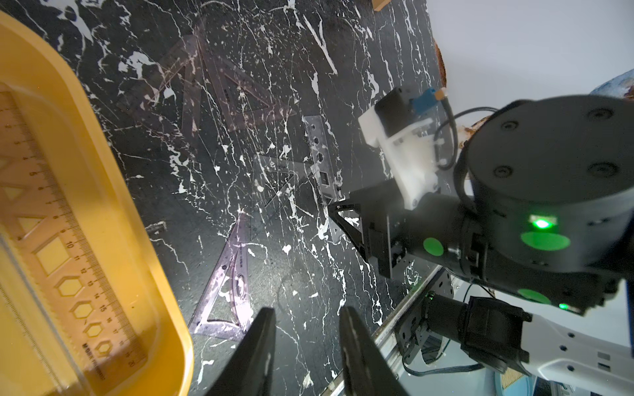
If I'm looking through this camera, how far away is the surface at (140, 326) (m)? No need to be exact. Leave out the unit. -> 0.18
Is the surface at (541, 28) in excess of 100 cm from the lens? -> Nope
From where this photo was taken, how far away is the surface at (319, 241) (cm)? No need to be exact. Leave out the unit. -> 29
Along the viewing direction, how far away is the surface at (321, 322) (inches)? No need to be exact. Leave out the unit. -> 11
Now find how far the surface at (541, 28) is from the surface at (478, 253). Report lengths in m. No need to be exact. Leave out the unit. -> 0.51
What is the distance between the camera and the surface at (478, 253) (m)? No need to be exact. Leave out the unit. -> 0.16
